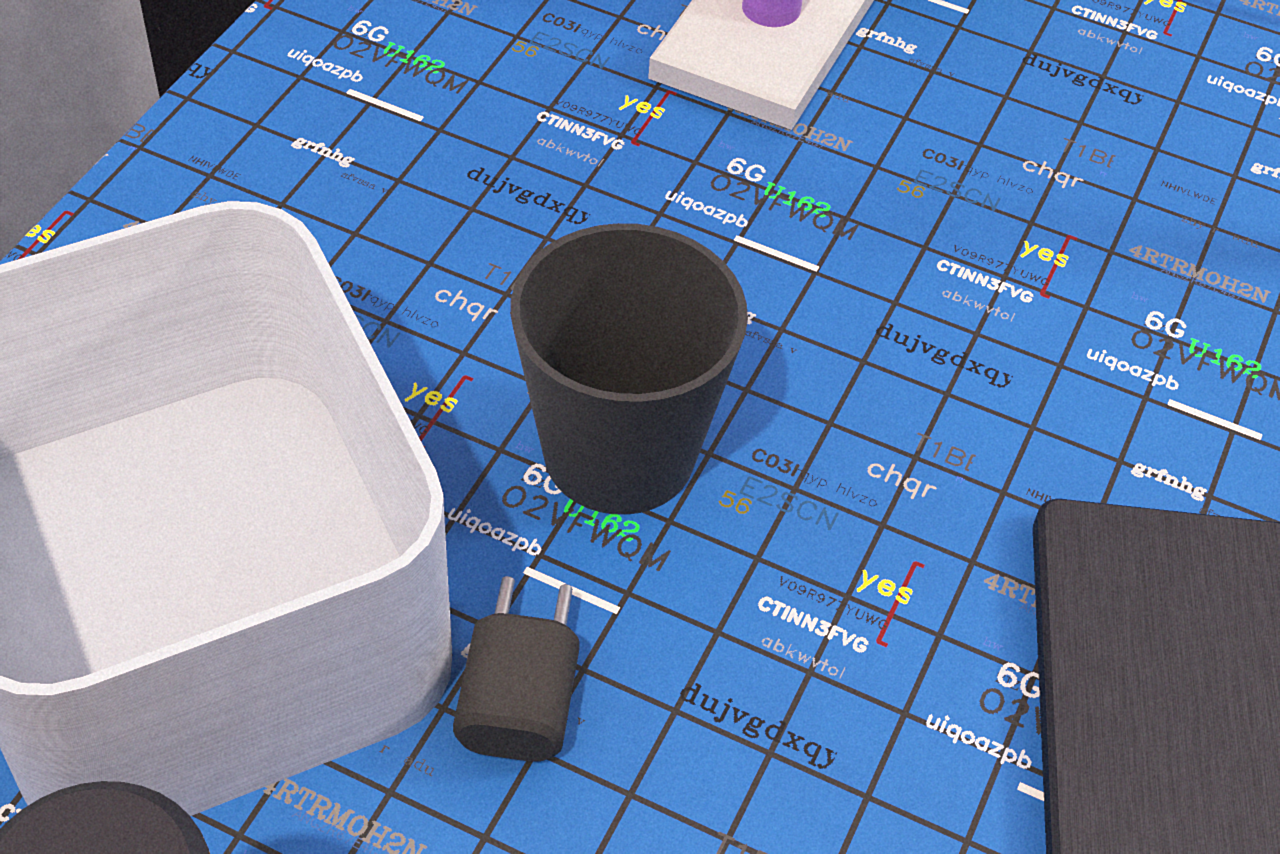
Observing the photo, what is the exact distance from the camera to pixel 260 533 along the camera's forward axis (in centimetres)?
61.8

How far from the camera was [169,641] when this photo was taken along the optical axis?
23.24 inches

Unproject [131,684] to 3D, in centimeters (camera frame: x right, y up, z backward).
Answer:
(-13.5, -6.9, -49.1)

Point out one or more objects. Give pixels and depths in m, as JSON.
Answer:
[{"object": "cup", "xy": [625, 341], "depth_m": 0.644}, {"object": "plug", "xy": [518, 682], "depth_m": 0.563}]

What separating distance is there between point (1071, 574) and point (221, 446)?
292 millimetres

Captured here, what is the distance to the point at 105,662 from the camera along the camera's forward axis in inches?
23.01

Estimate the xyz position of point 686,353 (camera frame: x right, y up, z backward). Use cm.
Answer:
(1.6, 2.5, -63.5)

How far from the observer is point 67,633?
590 millimetres

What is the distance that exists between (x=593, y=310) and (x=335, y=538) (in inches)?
4.58

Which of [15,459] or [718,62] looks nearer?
[15,459]

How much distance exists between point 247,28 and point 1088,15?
0.364 meters

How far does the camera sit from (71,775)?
51.6 cm

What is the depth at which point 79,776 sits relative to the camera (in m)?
0.517

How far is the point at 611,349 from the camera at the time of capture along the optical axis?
2.121 feet

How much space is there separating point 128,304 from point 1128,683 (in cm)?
34.6

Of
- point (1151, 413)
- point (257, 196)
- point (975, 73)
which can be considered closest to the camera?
point (1151, 413)

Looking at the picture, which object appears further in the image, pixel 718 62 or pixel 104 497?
pixel 718 62

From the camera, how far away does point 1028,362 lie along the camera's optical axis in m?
0.685
